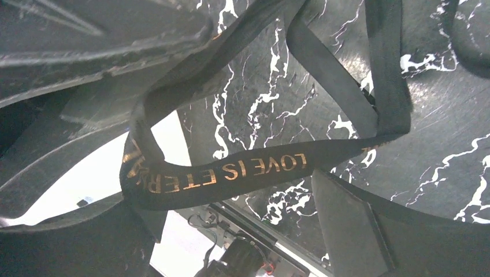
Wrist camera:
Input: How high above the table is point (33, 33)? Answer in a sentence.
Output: Measured up from the table, point (33, 33) is at 7.4in.
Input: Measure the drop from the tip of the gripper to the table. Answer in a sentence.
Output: To bring its tips level with the table, the hand must descend 5.1in.
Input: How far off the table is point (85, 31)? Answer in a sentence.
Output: Point (85, 31) is 6.9in above the table.
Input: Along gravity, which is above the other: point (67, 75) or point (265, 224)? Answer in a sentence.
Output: Of point (67, 75) and point (265, 224), point (67, 75) is higher.
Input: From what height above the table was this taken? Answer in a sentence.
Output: The lens's height over the table is 8.8in.
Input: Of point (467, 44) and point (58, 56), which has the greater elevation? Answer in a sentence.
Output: Of point (467, 44) and point (58, 56), point (58, 56) is higher.
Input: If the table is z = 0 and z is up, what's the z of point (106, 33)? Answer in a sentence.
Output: Relative to the table, the height of point (106, 33) is 6.8in.
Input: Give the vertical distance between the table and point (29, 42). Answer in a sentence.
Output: Measured up from the table, point (29, 42) is at 7.5in.
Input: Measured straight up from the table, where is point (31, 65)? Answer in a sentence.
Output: Measured up from the table, point (31, 65) is at 7.6in.
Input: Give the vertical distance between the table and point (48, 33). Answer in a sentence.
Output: Measured up from the table, point (48, 33) is at 7.2in.
